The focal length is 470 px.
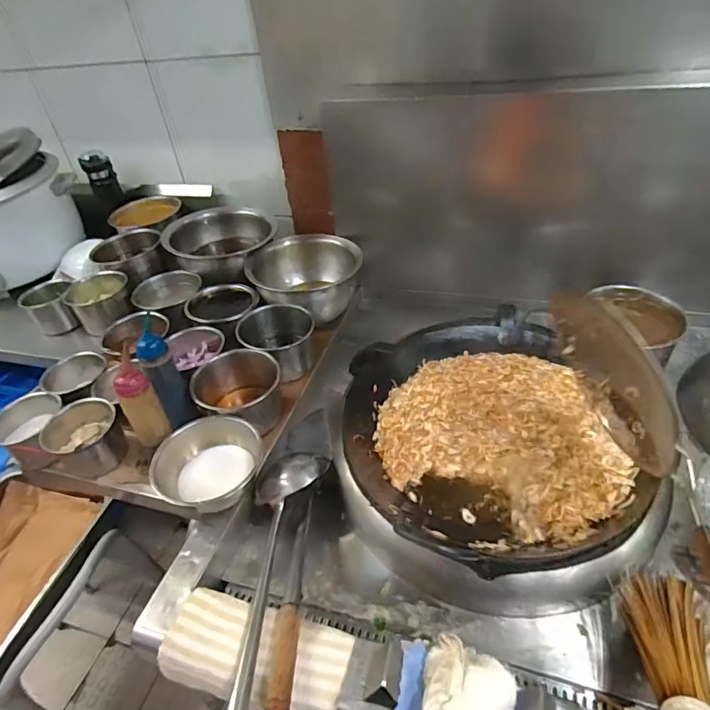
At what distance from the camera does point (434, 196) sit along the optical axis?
123.8cm

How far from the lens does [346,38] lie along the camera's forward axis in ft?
3.473

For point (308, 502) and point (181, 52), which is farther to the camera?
point (181, 52)

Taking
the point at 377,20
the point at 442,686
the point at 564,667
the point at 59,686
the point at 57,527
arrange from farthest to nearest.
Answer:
1. the point at 59,686
2. the point at 57,527
3. the point at 377,20
4. the point at 564,667
5. the point at 442,686

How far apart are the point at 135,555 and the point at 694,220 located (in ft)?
5.347

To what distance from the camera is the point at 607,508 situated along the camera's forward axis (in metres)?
0.602

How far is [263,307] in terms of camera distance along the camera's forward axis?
3.332ft

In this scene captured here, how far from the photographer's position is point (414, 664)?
0.544 metres

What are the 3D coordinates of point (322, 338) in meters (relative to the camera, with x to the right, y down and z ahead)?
(-0.072, -0.037, 1.055)

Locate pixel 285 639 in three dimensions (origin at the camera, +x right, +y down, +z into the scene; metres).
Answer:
(-0.085, 0.349, 0.578)

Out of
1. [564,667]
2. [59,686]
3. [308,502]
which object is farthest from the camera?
[59,686]

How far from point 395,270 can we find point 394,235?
3.91 inches

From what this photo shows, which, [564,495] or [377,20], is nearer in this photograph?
[564,495]

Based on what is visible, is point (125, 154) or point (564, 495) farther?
point (125, 154)

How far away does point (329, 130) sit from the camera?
1.030 m

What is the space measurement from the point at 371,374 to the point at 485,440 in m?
0.218

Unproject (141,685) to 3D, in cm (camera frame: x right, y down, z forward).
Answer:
(-59.7, 92.6, 132.2)

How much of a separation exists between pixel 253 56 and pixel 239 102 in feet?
0.357

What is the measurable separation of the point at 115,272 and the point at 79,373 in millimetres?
278

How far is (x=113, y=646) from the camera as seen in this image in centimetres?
142.2

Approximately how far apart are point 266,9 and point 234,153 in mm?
340

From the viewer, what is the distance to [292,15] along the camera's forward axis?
3.461 ft

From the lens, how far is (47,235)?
4.363 feet
